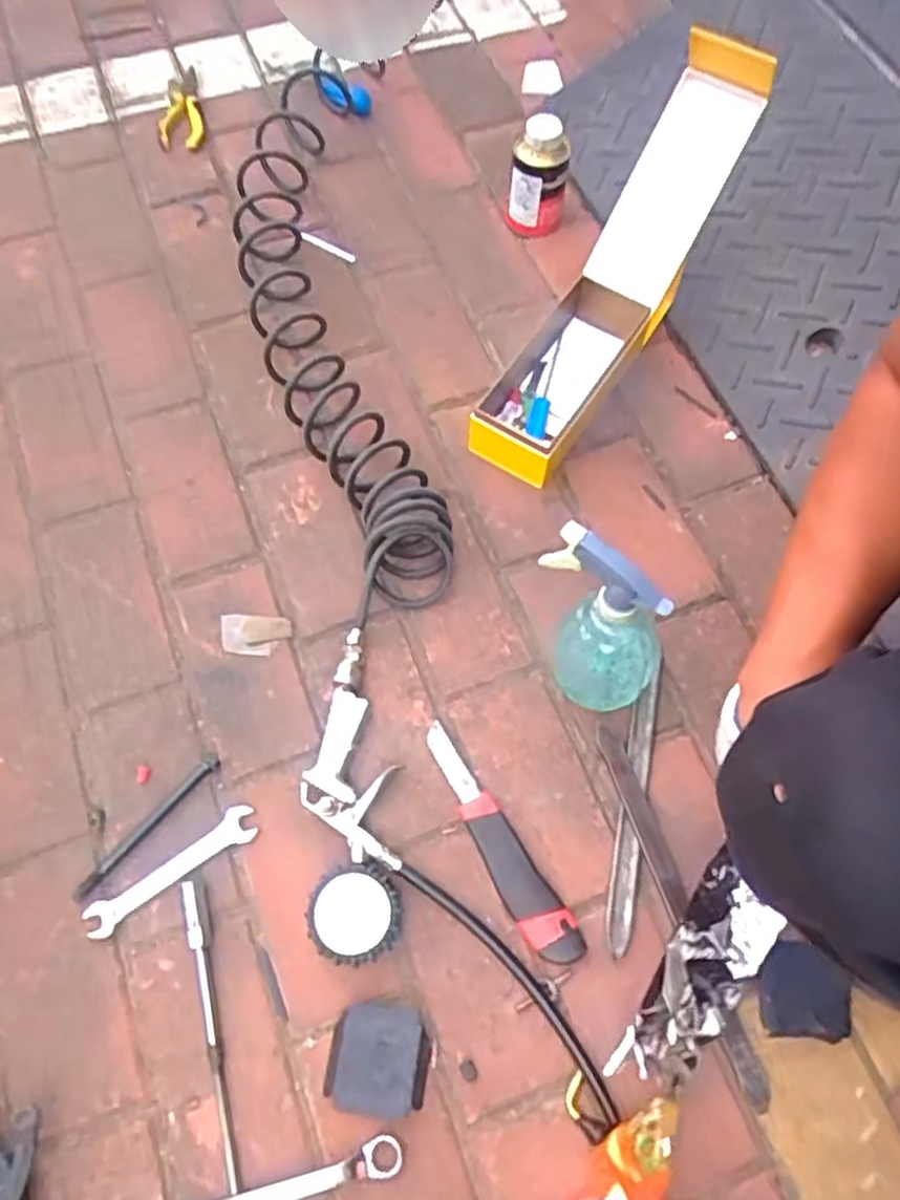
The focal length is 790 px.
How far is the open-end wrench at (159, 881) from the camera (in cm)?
62.5
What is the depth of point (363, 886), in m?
0.626
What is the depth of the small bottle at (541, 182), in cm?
86.0
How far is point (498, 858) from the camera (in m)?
0.627
